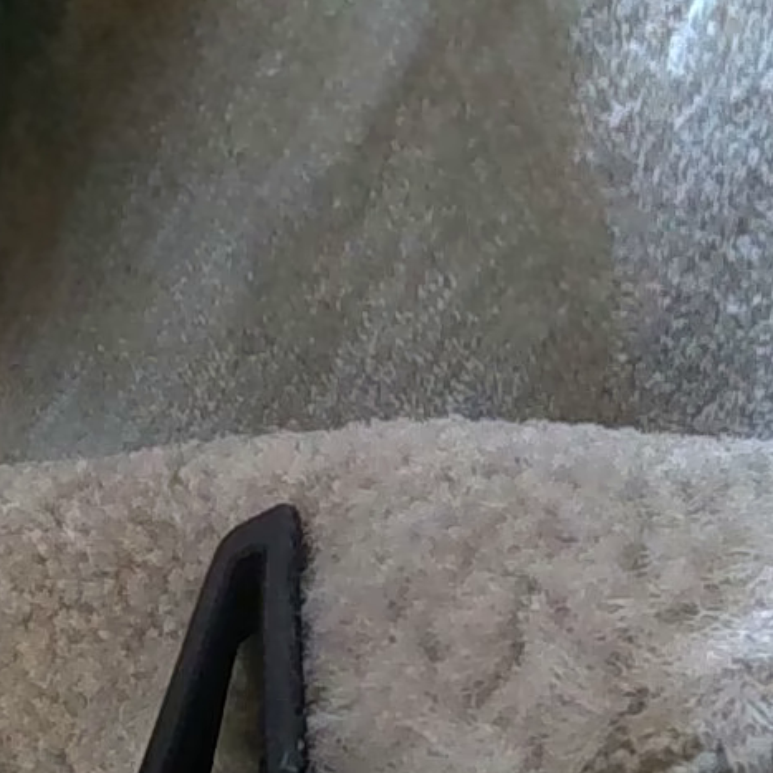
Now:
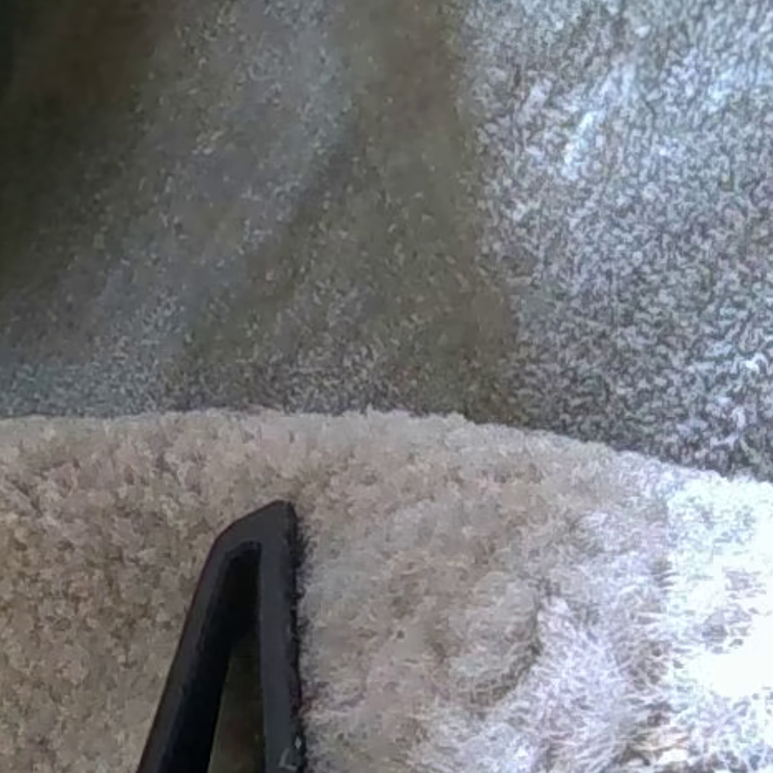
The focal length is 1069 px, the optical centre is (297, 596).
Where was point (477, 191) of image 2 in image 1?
[569, 94]
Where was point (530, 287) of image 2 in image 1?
[628, 197]
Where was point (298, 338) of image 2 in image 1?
[369, 269]
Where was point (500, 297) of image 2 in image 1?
[593, 210]
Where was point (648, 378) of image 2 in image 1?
[764, 292]
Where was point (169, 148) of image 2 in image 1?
[230, 72]
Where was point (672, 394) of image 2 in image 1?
out of view
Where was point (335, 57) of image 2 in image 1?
out of view
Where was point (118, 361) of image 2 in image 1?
[177, 304]
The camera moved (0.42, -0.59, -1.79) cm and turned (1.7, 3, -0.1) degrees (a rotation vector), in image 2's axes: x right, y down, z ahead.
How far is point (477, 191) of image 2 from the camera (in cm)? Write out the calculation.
In image 1: (569, 94)
Lens distortion: small
With the camera's turn undone = (569, 94) rotated by (-1.7, -3, 0.1) degrees = (508, 138)
Disparity in y = 138 - 191 = -53 px
Pixels from centre = 138 - 596 = -458 px
Depth = (focal length · move down - pixels from centre · move ahead) / disparity = (1069 · (-0.59) - (-458) · (-1.79)) / (-53) = (-630.71 - 819.82) / (-53) = -1450.53 / (-53) = 27.4 cm
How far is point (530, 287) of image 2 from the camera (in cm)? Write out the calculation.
In image 1: (628, 197)
Lens distortion: small
With the camera's turn undone = (628, 197) rotated by (-1.7, -3, 0.1) degrees = (565, 239)
Disparity in y = 239 - 287 = -48 px
Pixels from centre = 239 - 596 = -357 px
Depth = (focal length · move down - pixels from centre · move ahead) / disparity = (1069 · (-0.59) - (-357) · (-1.79)) / (-48) = (-630.71 - 639.03) / (-48) = -1269.74 / (-48) = 26.5 cm
